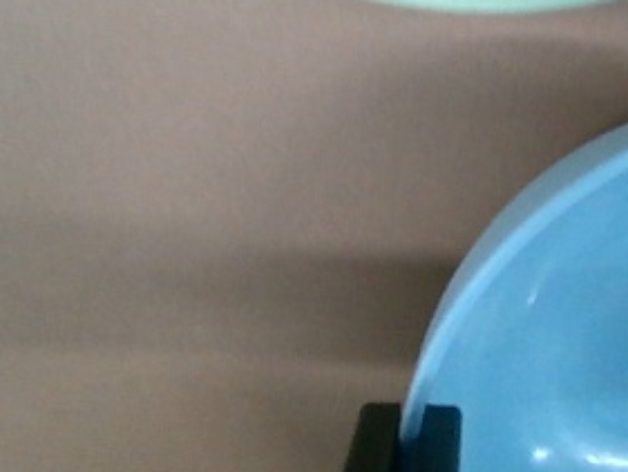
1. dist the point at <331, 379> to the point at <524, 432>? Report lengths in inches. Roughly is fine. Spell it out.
Two inches
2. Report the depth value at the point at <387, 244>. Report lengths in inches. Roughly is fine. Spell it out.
Eight inches
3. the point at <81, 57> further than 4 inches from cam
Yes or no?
Yes
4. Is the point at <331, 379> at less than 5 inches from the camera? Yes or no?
No
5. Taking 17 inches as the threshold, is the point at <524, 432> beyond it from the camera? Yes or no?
No
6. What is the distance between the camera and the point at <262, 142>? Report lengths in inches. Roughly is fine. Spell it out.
Eight inches
